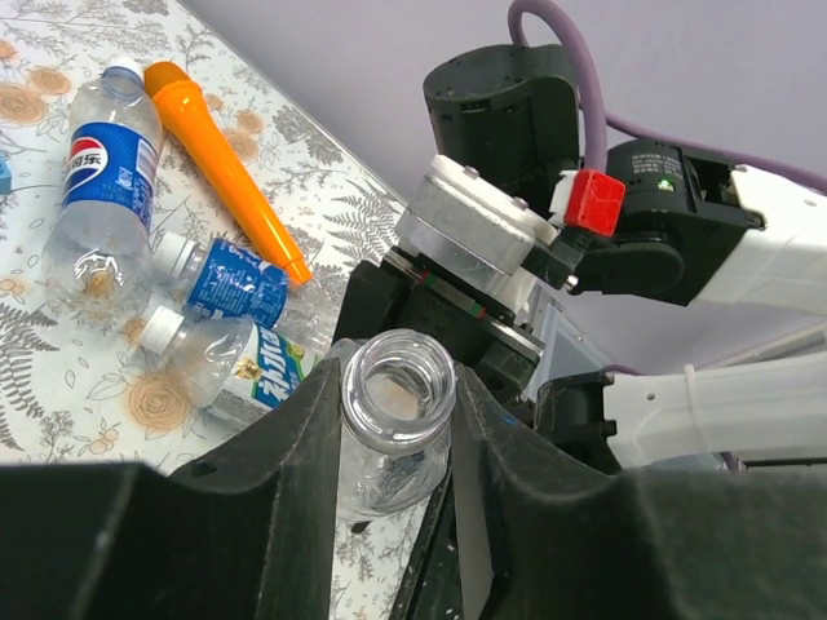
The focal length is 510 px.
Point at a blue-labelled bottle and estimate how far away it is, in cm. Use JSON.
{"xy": [222, 280], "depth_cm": 36.6}
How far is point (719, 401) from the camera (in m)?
0.367
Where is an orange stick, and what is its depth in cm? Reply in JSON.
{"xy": [176, 96], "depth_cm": 43.7}
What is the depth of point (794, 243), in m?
0.239
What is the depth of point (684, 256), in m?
0.249
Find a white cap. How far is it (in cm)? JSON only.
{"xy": [164, 322], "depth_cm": 33.8}
